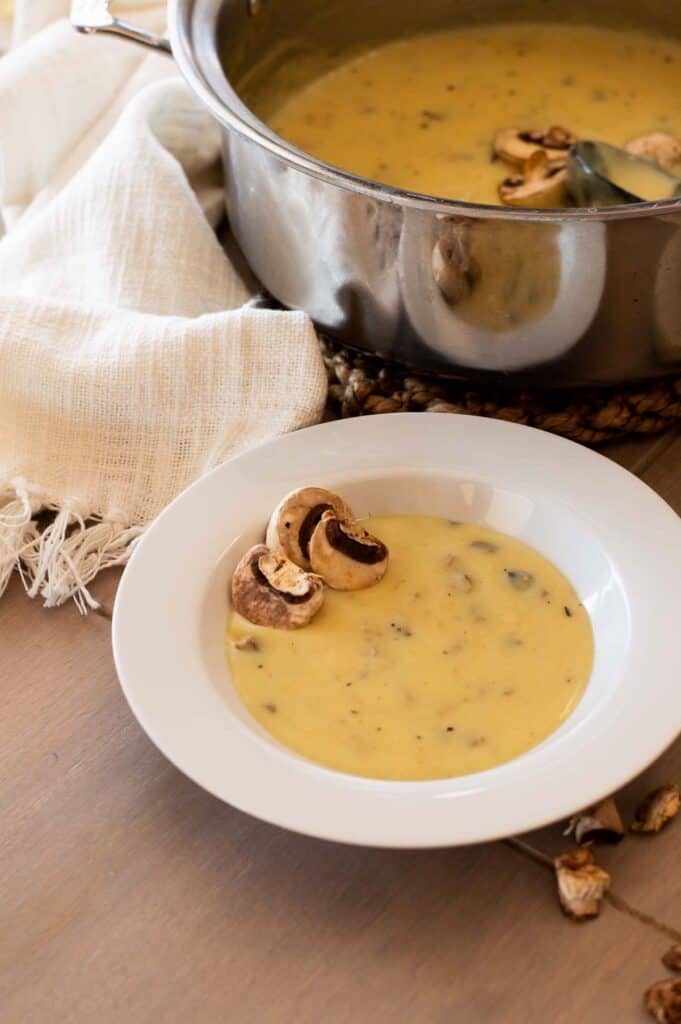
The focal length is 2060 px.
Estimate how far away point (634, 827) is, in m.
0.79
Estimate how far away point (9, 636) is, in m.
0.89
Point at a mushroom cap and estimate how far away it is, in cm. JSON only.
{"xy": [274, 590], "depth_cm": 82.7}
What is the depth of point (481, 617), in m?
0.82
